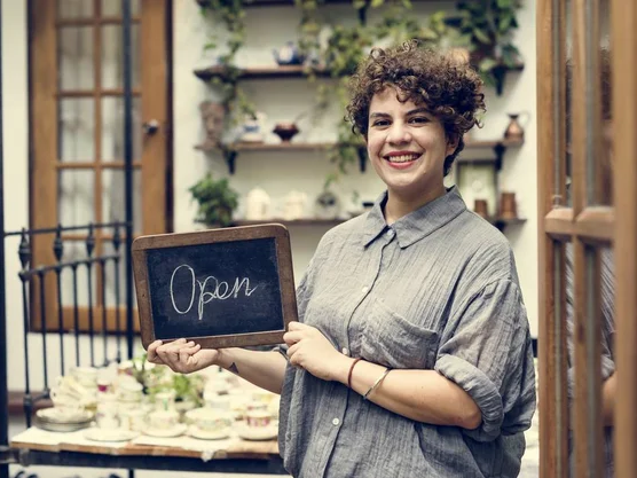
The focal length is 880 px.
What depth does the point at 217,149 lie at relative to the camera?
464 centimetres

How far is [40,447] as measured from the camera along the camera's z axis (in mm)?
2472

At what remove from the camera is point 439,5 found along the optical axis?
4.55 meters

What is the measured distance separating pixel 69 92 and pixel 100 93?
0.57 ft

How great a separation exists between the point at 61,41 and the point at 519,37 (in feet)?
7.99

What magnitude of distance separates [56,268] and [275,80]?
2021 millimetres

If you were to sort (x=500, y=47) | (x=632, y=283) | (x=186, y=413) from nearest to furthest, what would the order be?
1. (x=632, y=283)
2. (x=186, y=413)
3. (x=500, y=47)

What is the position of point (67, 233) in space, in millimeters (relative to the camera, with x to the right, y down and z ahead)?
(-1377, -31, 4814)

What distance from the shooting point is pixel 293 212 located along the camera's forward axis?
4530mm

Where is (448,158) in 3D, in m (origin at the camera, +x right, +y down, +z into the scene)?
(0.24, -0.15, 1.63)

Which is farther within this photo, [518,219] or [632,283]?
[518,219]

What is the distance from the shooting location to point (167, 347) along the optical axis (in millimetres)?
1715

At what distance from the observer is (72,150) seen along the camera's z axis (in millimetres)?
4767

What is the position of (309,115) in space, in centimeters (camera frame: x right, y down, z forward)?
(-5, -66, 469)

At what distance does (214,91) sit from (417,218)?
3.34 m

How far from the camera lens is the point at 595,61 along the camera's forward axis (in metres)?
0.87

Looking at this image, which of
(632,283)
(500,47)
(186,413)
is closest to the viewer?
(632,283)

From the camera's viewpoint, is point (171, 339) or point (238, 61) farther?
point (238, 61)

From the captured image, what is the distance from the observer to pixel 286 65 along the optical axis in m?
4.55

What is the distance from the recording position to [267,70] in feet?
14.8

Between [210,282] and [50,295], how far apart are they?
3250mm

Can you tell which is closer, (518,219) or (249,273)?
(249,273)

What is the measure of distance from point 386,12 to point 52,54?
181 centimetres
